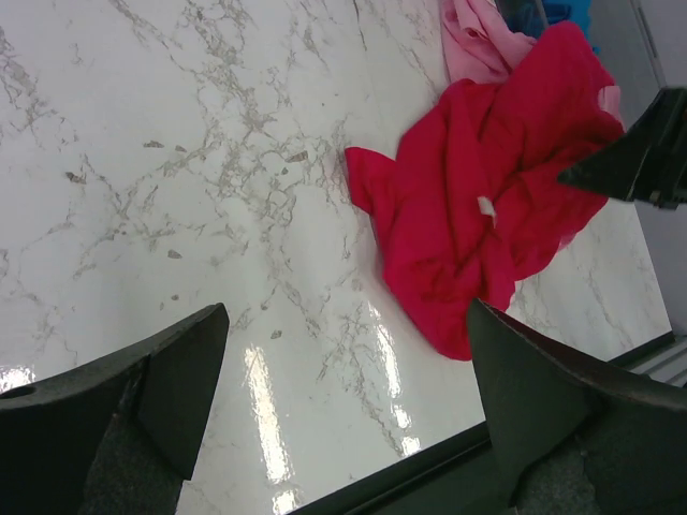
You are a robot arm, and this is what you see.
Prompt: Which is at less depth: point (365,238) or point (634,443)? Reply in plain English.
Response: That would be point (634,443).

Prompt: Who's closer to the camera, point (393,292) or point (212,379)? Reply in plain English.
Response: Pretty sure it's point (212,379).

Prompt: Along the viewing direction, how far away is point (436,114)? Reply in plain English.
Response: That's 48.9 cm.

